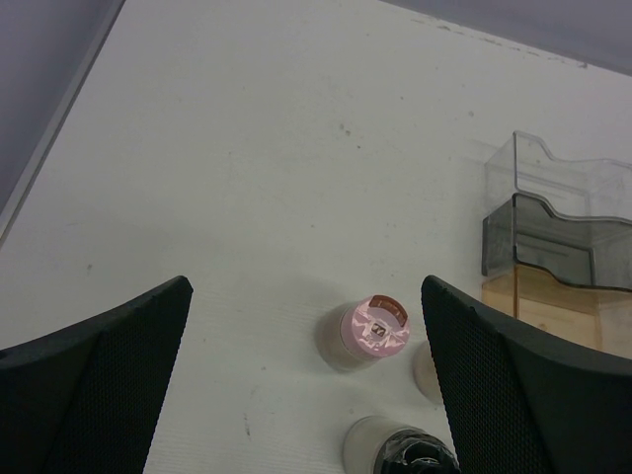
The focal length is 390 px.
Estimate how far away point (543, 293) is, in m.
0.434
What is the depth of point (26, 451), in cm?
7.1
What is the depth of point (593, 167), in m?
0.526
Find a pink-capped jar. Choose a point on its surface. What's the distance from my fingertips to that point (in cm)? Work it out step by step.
Where the fingertips would meet: at (300, 303), depth: about 14.8 cm
Pink-capped jar: at (367, 331), depth: about 28.6 cm
Forward = object depth - fingertip depth = 28.6 - 14.8 = 13.8 cm
Right of the fingertips: about 4.2 cm
Down from the fingertips: about 4.3 cm
Total distance = sqrt(forward^2 + right^2 + down^2) = sqrt(13.8^2 + 4.2^2 + 4.3^2) = 15.1 cm
